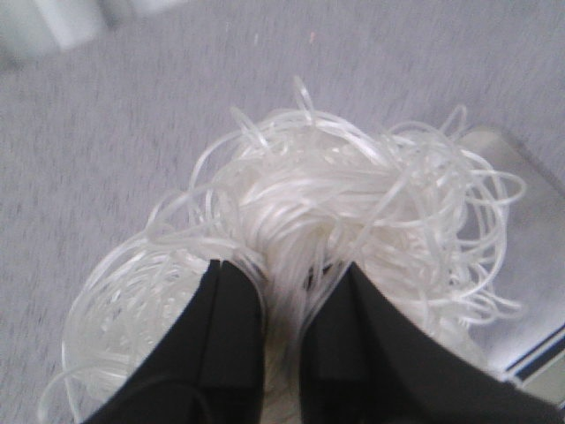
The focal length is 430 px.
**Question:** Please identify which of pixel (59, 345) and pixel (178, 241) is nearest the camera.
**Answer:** pixel (178, 241)

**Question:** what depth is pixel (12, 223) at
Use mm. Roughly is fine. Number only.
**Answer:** 367

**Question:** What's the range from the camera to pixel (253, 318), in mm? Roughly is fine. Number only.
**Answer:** 90

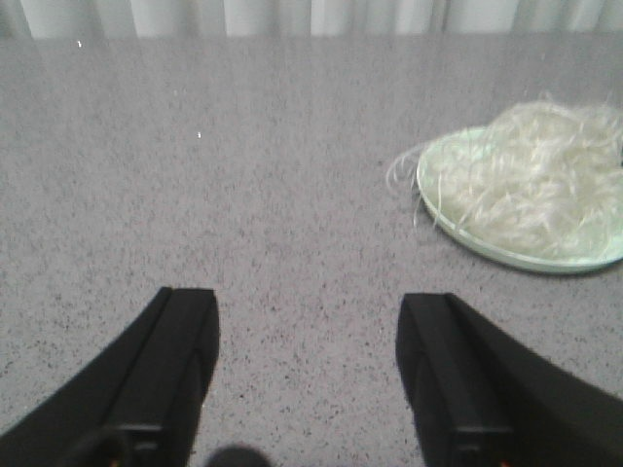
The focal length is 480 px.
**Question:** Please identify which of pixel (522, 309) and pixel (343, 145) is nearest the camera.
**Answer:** pixel (522, 309)

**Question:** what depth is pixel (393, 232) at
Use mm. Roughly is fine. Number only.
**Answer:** 390

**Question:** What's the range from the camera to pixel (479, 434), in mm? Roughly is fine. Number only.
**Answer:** 74

